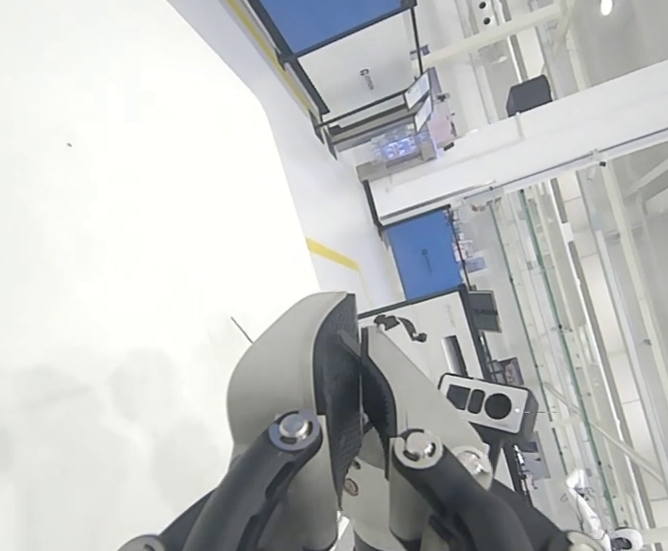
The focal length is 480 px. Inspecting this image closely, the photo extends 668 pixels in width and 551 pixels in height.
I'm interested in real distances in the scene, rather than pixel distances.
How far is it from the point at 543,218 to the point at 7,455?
501.1 centimetres

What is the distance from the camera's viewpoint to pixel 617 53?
3619 millimetres

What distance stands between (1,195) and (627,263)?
472.2cm

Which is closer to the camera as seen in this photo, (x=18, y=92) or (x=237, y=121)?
(x=18, y=92)

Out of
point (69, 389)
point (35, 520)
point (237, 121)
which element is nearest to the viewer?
point (35, 520)

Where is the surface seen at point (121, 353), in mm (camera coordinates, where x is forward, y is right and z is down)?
(279, -127, 47)

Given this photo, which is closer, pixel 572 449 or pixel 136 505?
pixel 136 505

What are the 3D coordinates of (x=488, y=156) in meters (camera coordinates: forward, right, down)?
(3.273, 1.066, -0.809)

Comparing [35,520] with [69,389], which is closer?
[35,520]

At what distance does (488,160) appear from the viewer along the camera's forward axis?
327.6cm

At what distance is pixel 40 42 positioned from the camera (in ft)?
0.976

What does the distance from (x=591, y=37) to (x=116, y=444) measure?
15.339 feet

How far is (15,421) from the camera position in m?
0.202

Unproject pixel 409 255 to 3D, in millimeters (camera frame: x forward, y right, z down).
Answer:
(4223, 681, -165)

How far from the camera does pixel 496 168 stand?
325.1 centimetres

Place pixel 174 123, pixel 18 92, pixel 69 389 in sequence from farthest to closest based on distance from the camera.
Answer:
pixel 174 123, pixel 18 92, pixel 69 389

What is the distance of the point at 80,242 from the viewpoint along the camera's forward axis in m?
0.278

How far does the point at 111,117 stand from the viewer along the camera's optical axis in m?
0.346

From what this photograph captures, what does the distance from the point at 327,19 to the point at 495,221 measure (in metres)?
2.643

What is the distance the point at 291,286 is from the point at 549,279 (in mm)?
4614

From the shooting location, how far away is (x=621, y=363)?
14.611 feet

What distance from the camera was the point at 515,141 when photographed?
314.7cm

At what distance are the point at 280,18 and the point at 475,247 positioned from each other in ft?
9.360
